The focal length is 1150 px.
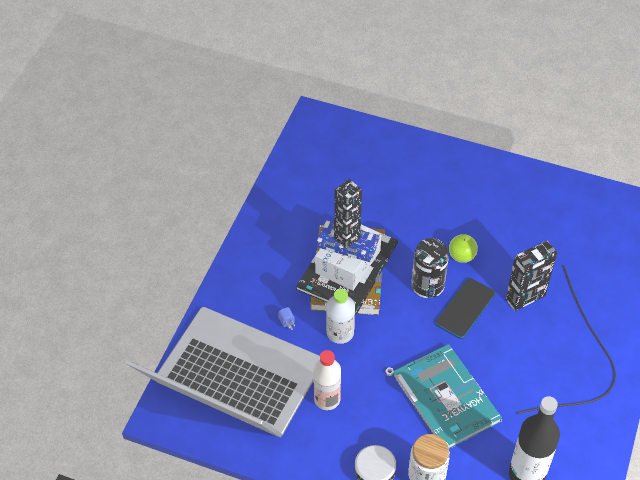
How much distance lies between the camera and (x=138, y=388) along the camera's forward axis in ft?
11.588

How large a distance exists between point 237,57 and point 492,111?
0.991m

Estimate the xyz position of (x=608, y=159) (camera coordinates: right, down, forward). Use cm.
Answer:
(102.3, -28.6, 407.6)

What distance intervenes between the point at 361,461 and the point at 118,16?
269.6cm

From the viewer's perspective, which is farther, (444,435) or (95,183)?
(95,183)

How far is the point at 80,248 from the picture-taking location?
3.853 m

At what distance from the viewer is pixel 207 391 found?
2.489 m

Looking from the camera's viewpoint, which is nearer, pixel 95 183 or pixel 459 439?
pixel 459 439

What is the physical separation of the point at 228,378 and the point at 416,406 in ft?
1.354

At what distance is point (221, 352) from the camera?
254.9 centimetres

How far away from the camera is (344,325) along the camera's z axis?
2.517 m

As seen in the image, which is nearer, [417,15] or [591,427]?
[591,427]

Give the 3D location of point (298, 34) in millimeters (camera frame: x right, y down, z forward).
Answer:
(-84, -799, 4467)

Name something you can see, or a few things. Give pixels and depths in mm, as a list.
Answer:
- can (375, 464): 2360 mm

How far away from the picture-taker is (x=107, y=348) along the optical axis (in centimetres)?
361.8

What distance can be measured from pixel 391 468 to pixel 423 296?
45.1 cm

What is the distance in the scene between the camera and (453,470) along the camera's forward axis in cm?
238.9

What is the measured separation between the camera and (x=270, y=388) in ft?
8.182
